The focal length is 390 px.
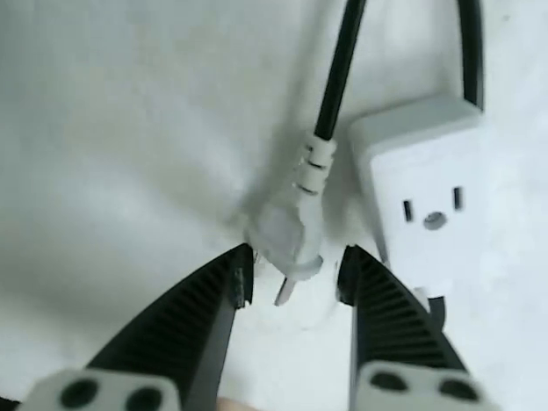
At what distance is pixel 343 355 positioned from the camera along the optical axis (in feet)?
0.520

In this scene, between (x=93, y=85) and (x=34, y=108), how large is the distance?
19 mm

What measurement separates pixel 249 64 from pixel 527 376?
16.0 centimetres

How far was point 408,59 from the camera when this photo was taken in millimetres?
98

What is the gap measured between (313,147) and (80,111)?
0.216 feet

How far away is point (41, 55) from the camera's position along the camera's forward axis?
0.104 m

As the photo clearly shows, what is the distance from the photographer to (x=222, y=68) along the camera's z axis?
0.103m

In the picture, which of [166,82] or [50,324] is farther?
[50,324]

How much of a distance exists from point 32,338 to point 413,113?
16.6cm

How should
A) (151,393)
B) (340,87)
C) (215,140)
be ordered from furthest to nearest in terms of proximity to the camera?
(215,140) → (340,87) → (151,393)

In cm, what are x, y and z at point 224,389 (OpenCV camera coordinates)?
(-2.2, 8.0, 17.4)

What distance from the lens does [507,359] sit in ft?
0.500

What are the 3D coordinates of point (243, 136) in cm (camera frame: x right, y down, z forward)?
(-0.9, -2.0, 11.3)

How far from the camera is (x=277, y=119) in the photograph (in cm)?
10.9

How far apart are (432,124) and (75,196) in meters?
0.107

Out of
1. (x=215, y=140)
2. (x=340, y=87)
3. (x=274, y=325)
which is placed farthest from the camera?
(x=274, y=325)

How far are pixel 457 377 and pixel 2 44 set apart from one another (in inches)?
5.17

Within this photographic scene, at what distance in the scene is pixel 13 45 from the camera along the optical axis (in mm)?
103

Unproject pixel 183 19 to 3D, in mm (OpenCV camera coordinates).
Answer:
(-22, -45, 98)

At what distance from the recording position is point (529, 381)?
158mm

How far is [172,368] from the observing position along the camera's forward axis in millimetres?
82

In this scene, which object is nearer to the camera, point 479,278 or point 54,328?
point 479,278

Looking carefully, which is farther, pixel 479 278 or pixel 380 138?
pixel 479 278
